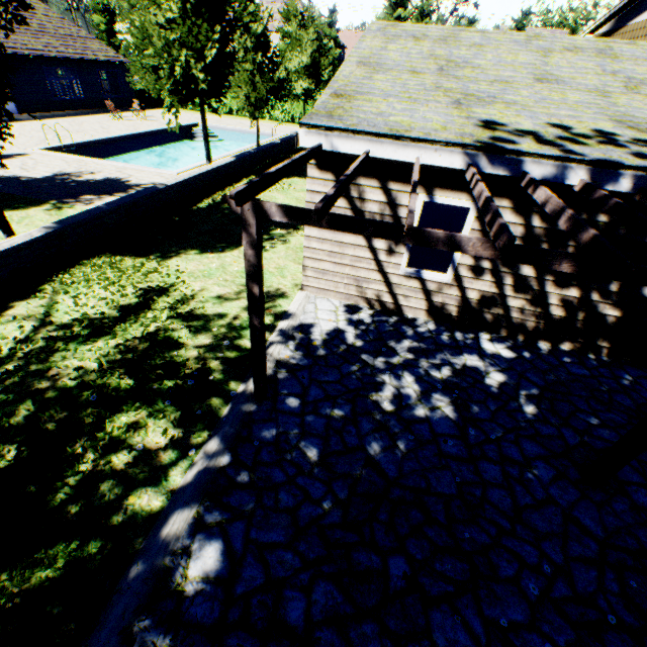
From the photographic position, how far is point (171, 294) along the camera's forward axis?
712 cm

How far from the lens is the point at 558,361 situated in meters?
6.41

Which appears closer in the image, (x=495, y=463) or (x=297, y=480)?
(x=297, y=480)

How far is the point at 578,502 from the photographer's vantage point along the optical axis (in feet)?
13.7

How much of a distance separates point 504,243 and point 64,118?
32344mm

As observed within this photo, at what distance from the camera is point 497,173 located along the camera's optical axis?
197 inches

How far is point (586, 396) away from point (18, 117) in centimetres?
3422

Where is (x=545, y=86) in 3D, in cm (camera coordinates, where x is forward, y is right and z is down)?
(812, 557, -595)

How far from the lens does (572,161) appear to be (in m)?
4.63

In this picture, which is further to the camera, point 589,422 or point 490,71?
point 490,71

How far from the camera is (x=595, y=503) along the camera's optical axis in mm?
4195

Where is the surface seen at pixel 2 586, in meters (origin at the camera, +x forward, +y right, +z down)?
(3.04, -3.02, 2.48)

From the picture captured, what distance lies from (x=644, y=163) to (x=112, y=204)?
11197mm

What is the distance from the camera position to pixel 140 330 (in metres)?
6.12

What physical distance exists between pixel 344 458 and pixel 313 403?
3.25 feet

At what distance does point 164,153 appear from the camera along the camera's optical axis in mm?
24062

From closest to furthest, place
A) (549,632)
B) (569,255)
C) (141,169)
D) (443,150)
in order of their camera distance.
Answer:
1. (569,255)
2. (549,632)
3. (443,150)
4. (141,169)

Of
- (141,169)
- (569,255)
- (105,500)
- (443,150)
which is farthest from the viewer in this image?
(141,169)

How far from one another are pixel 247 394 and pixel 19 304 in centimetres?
525

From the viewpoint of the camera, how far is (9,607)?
116 inches

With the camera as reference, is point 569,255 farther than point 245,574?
No

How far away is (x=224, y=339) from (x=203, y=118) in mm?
11973

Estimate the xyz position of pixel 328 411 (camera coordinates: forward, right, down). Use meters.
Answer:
(4.99, 0.07, 1.36)
